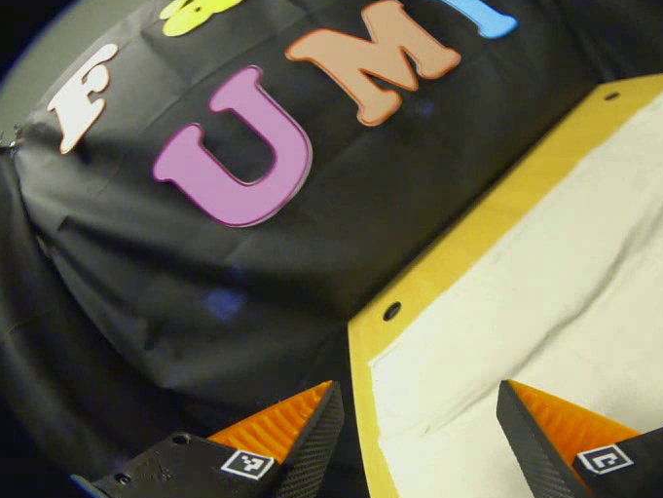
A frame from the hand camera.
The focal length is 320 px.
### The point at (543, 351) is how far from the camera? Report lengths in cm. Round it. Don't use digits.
Twenty-five centimetres

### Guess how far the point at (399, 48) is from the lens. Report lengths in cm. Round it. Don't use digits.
Fifty-eight centimetres

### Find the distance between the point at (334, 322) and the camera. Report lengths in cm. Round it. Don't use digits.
Seventy-nine centimetres

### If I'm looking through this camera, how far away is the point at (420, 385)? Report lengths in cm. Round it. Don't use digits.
Thirty-eight centimetres

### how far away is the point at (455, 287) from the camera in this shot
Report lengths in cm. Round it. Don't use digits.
Fifty-two centimetres

